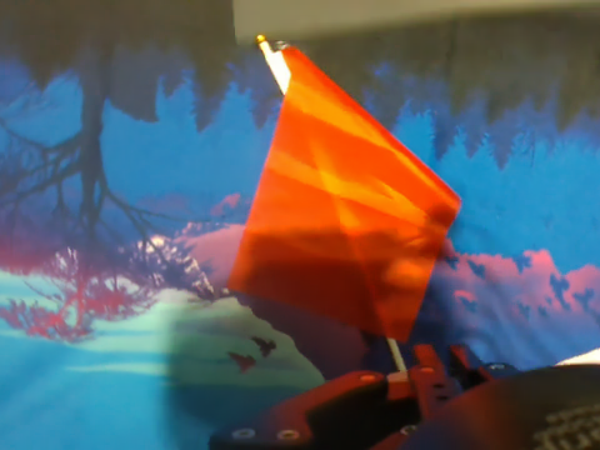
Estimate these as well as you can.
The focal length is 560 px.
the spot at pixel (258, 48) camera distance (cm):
39
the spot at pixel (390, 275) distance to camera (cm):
42
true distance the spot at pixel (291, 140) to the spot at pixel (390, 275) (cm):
12
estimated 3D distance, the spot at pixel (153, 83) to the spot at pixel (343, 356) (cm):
24
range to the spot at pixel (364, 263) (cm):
41
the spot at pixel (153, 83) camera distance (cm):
39
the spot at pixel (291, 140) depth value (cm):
40
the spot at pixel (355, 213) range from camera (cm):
41
